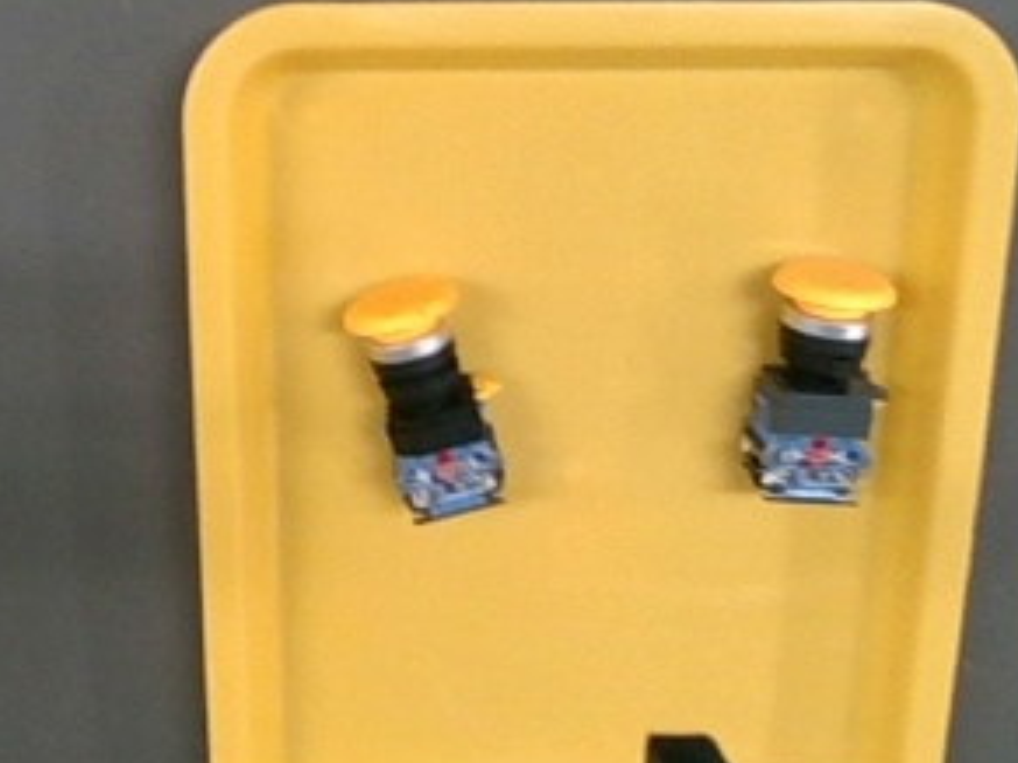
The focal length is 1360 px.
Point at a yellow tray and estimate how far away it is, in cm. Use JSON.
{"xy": [435, 701], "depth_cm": 51.9}
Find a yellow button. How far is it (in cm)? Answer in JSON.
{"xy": [407, 309], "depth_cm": 44.6}
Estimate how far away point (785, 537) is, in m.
0.495
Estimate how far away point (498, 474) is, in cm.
46.6
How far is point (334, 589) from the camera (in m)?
0.507
